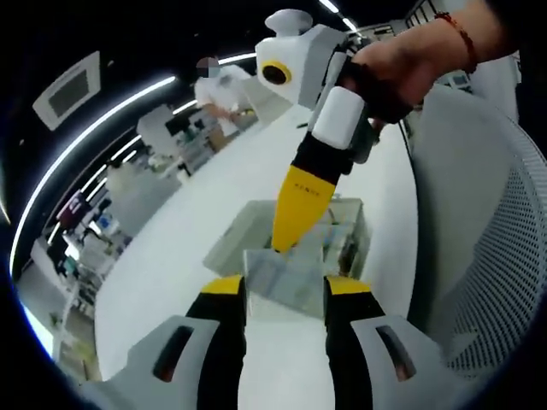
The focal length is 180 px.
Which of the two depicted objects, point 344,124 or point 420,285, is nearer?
point 344,124

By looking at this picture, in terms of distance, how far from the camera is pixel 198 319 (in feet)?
0.187

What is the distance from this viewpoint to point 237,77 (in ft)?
4.535

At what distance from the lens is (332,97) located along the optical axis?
8.2cm

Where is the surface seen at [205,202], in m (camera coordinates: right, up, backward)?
(-0.272, -0.011, -0.614)

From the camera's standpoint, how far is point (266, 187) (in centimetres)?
48.1

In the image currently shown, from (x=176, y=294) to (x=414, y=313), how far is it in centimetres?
42.8

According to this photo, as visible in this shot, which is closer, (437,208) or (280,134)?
(437,208)

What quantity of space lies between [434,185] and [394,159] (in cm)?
13.0

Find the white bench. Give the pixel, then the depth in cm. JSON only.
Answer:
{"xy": [172, 272], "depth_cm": 37.4}

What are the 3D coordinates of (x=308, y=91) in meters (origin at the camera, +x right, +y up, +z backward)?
(0.022, 0.090, -0.134)

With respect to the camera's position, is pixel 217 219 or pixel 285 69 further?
pixel 217 219

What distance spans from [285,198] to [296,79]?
0.101 meters

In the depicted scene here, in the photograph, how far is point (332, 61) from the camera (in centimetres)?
9.2

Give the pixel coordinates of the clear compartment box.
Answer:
(295, 248)

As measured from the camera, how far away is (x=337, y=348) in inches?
1.99

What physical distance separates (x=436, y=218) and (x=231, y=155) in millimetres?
985

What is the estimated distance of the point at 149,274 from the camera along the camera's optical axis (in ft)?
1.361

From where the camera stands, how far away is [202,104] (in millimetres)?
1265
